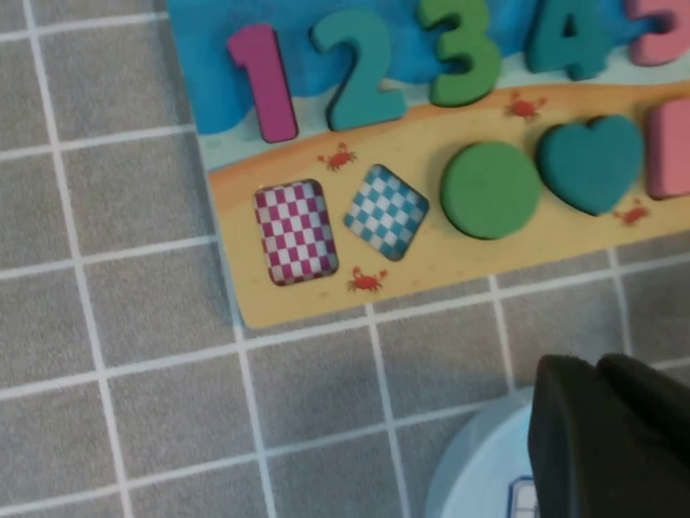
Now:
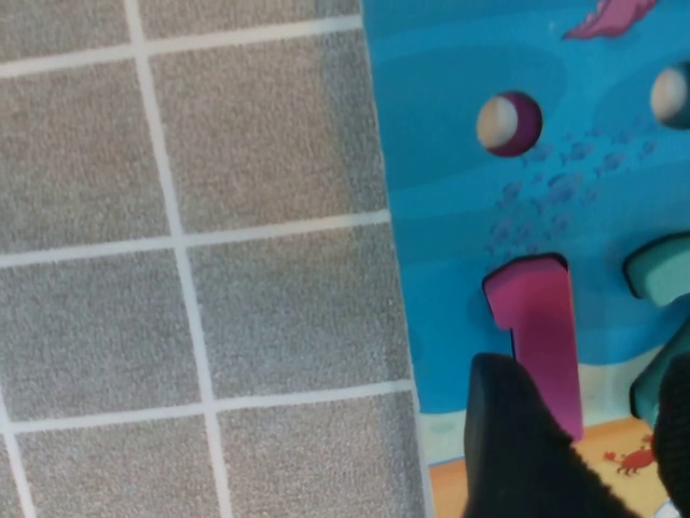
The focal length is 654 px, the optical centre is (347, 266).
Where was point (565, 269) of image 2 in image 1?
[274, 34]
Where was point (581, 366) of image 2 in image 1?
[293, 98]
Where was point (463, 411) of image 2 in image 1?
[225, 131]
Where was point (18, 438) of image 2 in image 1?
out of view
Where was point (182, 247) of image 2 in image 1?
[35, 37]
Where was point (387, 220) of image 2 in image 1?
[167, 17]
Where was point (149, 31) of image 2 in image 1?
out of view
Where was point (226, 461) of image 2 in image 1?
[69, 187]
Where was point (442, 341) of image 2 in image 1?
[207, 85]
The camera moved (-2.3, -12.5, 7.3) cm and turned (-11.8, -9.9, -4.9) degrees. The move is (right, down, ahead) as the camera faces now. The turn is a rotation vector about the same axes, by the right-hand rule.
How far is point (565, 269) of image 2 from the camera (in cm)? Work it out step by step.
In image 1: (274, 34)
Lens distortion: small
Without the rotation = (274, 34) rotated by (11.8, 9.9, 4.9) degrees = (414, -133)
Parallax in y = -133 − 269 = -402 px
Pixels from centre = -133 − 266 = -399 px
Depth = (focal length × move down − pixels from centre × move ahead) / parallax = (654 × (-12.5) − (-399) × 7.3) / (-402) = (-8175 − (-2912.7)) / (-402) = -5262.3 / (-402) = 13.1 cm
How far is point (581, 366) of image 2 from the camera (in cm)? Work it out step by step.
In image 1: (293, 98)
Lens distortion: small
Without the rotation = (293, 98) rotated by (11.8, 9.9, 4.9) degrees = (429, -56)
Parallax in y = -56 − 366 = -422 px
Pixels from centre = -56 − 266 = -322 px
Depth = (focal length × move down − pixels from centre × move ahead) / parallax = (654 × (-12.5) − (-322) × 7.3) / (-422) = (-8175 − (-2350.6)) / (-422) = -5824.4 / (-422) = 13.8 cm
